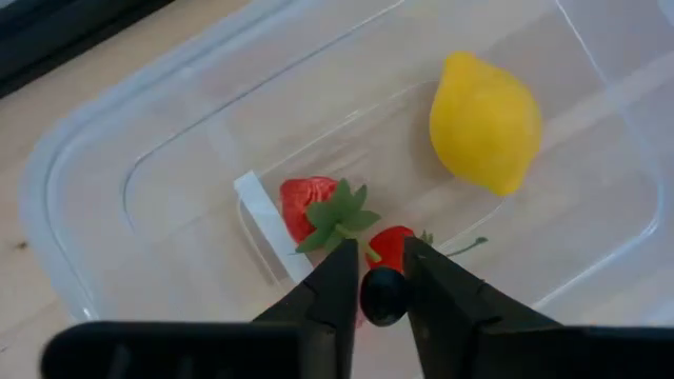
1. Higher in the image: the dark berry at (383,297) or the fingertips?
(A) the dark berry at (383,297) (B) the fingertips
(B)
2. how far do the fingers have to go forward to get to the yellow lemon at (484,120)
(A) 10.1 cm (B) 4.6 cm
(B)
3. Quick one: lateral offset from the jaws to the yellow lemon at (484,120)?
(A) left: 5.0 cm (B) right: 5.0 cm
(B)
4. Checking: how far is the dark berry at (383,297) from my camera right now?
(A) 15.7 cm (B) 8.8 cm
(B)
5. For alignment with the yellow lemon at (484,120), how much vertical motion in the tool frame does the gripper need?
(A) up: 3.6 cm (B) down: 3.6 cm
(A)
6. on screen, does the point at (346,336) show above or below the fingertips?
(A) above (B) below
(B)
